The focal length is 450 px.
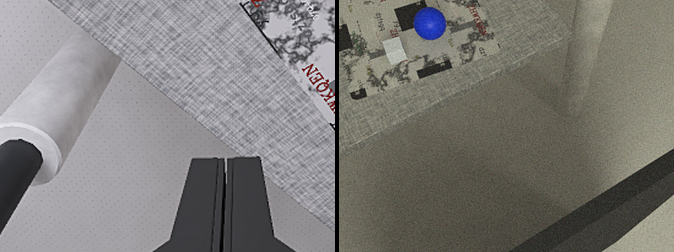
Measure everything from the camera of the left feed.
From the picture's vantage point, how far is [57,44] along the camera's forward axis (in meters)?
1.254

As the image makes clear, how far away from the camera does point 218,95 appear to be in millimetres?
496

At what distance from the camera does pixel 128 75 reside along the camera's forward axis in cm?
127.6

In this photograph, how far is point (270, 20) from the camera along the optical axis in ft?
1.435

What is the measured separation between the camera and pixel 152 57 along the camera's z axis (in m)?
0.481

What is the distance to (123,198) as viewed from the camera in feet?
5.034
